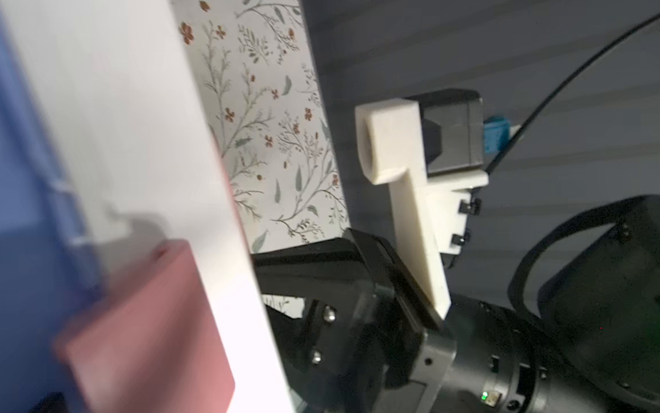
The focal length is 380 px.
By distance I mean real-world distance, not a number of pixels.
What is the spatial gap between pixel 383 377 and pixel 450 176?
0.083m

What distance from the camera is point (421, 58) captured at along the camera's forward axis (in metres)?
0.528

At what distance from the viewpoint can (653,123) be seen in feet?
1.519

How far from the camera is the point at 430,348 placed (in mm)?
163

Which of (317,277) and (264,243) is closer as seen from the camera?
(317,277)

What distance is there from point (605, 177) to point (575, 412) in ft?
1.189

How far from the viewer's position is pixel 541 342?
0.211 meters

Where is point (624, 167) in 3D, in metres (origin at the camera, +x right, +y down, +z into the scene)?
(0.310, -0.041, 0.486)

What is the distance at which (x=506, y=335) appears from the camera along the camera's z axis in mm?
213

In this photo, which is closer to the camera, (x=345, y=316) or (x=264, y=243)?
(x=345, y=316)

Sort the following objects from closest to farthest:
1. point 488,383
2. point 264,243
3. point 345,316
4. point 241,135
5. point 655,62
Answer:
point 345,316 → point 488,383 → point 241,135 → point 264,243 → point 655,62

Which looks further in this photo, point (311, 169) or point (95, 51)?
point (311, 169)

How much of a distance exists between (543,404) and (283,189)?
294 mm

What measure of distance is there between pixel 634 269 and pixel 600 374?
45 millimetres

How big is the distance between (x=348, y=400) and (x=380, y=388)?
0.022m

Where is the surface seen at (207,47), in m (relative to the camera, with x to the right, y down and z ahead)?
(-0.116, -0.139, 0.343)

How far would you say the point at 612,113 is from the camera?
47.3cm

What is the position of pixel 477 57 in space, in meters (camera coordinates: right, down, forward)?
(0.170, -0.168, 0.501)

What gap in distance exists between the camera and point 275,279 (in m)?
0.186

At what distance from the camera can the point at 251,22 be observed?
402mm

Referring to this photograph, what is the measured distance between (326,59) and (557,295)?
46.5 centimetres

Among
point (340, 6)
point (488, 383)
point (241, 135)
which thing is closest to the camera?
point (488, 383)

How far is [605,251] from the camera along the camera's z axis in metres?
0.191
